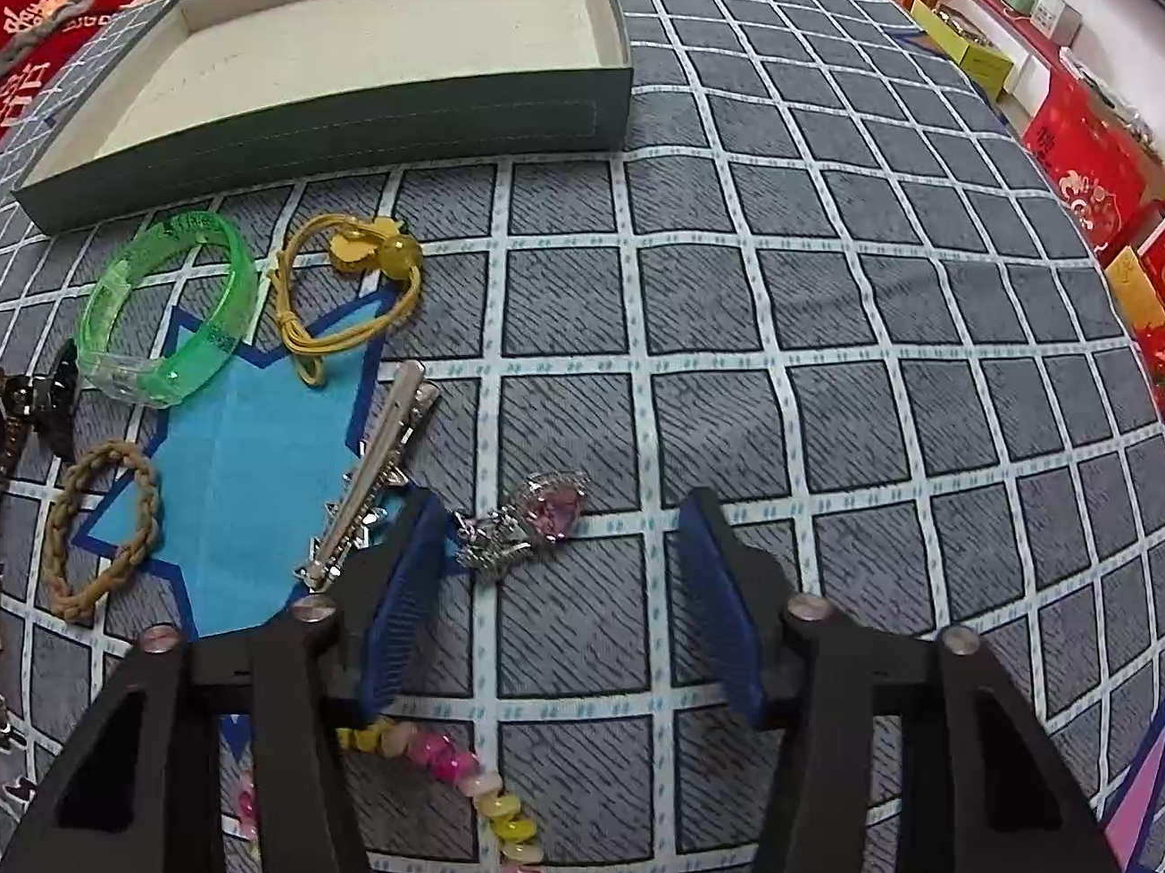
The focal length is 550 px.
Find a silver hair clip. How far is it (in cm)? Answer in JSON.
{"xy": [540, 514], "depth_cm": 12.1}
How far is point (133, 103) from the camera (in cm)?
23.3
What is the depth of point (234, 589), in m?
0.114
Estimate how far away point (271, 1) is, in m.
0.274
